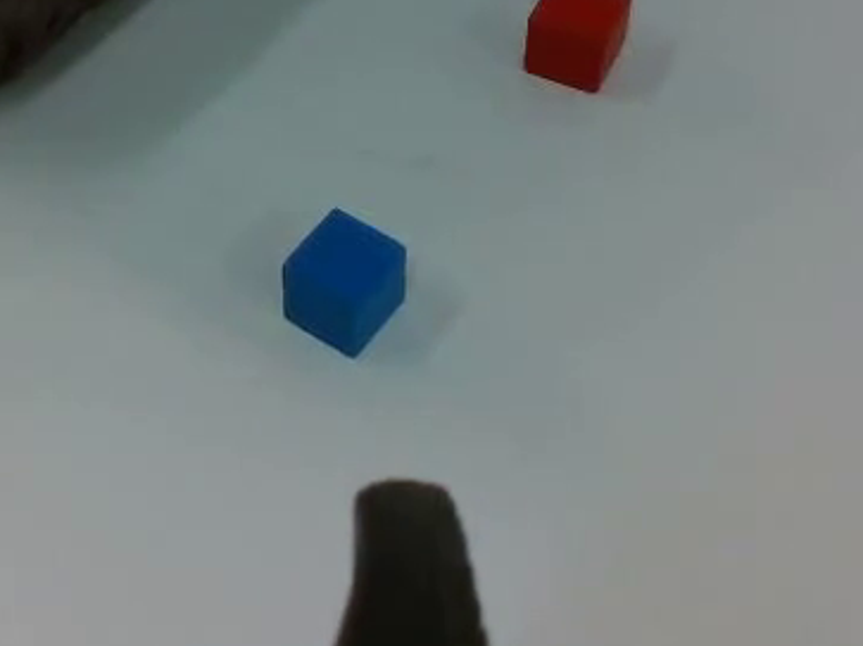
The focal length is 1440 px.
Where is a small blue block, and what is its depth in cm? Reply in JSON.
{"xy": [348, 269], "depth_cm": 45.1}
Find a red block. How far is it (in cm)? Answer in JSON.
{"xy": [581, 20], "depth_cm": 52.2}
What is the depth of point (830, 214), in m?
0.49
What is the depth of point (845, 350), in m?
0.46
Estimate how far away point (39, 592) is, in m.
0.42
